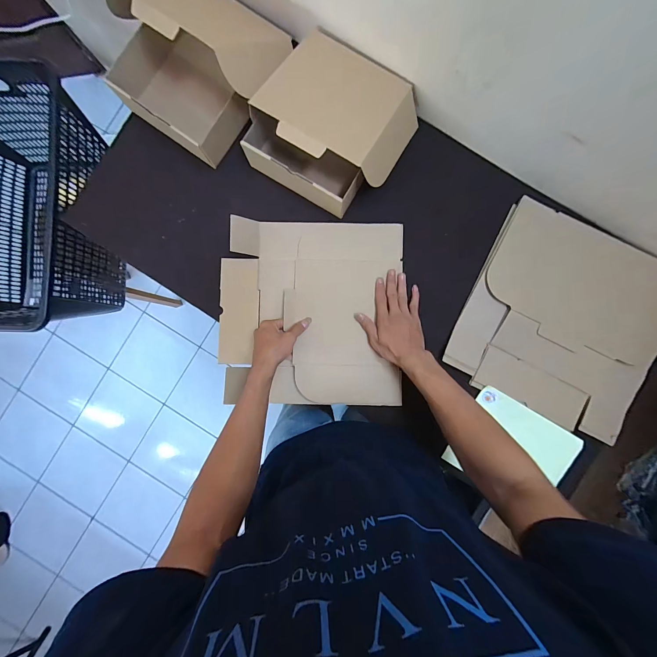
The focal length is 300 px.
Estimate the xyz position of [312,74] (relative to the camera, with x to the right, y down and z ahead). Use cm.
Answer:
(-2.9, -45.3, 53.1)

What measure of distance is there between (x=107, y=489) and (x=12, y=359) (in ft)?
2.41

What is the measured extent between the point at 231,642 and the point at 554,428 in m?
0.61

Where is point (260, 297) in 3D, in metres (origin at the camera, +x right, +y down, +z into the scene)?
(-0.131, -0.060, 0.575)

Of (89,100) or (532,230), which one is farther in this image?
(89,100)

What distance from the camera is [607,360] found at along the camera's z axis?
0.54 m

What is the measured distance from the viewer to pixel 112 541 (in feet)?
4.57

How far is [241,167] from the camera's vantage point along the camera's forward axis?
1.905 ft

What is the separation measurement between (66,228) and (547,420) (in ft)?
3.44

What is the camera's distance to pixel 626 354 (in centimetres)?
53.8

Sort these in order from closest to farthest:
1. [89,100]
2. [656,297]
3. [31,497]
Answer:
[656,297], [89,100], [31,497]

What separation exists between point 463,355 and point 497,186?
12.99 inches

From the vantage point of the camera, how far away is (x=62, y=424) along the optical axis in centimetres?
136.0

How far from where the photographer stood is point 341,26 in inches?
21.61

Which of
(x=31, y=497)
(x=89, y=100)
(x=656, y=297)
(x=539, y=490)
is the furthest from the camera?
(x=31, y=497)

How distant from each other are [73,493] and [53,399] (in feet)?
1.51

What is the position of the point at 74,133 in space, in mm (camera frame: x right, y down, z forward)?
(-566, -435, 664)

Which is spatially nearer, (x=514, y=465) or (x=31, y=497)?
(x=514, y=465)

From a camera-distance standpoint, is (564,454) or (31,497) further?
(31,497)

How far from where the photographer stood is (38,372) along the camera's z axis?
1.38 m

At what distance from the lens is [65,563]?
1.38 metres

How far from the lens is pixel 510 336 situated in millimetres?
555

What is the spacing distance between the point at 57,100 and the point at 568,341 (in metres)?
1.12
